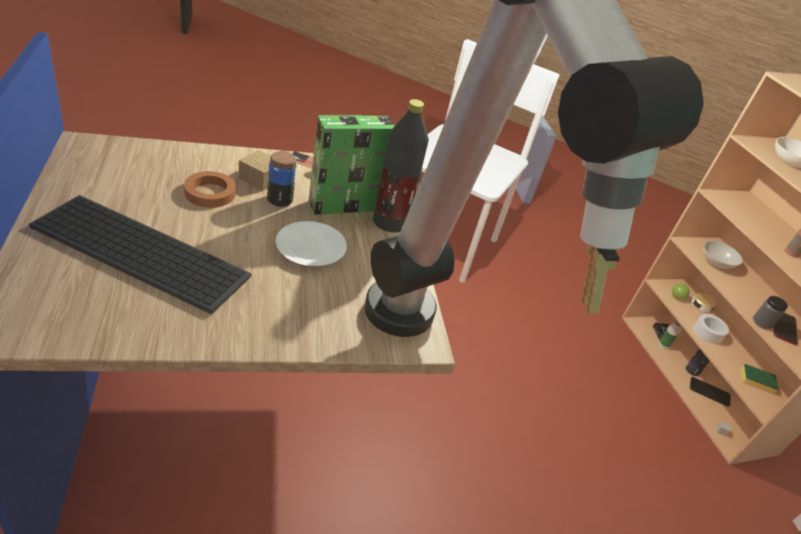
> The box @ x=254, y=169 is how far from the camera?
1.47 metres, roughly.
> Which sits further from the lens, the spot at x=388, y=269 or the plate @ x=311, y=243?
The plate @ x=311, y=243 is deeper.
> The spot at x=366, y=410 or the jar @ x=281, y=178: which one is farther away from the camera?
The spot at x=366, y=410 is the farther one.
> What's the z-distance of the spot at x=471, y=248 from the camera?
Approximately 2.60 metres.
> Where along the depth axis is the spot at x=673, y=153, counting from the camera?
3.69 metres, roughly.
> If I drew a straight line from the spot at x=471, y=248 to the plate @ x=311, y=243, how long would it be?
About 1.32 metres apart.
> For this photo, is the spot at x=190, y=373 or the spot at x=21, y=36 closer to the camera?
The spot at x=190, y=373, I think.
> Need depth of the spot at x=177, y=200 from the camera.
The camera is 1.40 metres from the spot at x=177, y=200.
